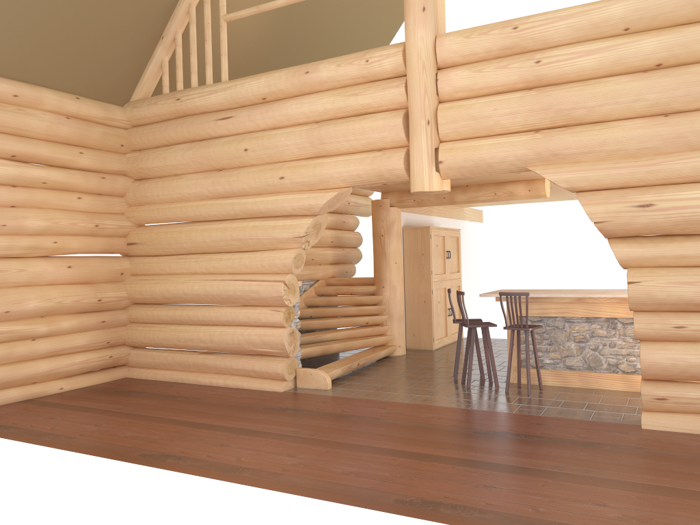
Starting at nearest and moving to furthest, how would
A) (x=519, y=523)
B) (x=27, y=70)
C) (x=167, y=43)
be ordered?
(x=519, y=523)
(x=27, y=70)
(x=167, y=43)

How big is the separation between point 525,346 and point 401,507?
13.1 ft

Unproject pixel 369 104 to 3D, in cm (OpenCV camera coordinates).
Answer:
(25, -202, 778)

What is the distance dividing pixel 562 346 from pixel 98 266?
7.00 m

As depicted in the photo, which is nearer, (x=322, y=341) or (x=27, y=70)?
(x=27, y=70)

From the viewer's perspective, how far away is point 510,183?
1015 centimetres

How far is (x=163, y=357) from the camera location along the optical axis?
31.2 ft

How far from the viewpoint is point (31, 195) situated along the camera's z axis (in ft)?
27.7

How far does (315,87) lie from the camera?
818 cm

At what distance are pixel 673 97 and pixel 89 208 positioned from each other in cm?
797

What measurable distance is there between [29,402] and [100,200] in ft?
10.4

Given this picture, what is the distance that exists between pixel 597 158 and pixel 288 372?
4.82 m

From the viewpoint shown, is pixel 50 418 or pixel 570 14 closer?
pixel 570 14

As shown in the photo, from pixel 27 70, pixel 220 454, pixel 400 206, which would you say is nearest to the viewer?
pixel 220 454

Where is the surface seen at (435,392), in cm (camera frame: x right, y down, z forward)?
(114, 173, 809)

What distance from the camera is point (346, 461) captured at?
5.40 m

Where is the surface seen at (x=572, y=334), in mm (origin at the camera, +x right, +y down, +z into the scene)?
(3010, 975, 8200)

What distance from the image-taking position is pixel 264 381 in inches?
337

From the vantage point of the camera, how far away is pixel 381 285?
11.3 meters

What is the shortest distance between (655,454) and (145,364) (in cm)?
740

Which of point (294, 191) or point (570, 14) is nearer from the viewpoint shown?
point (570, 14)

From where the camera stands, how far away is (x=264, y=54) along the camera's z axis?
11447 mm

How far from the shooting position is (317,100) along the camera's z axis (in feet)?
26.7
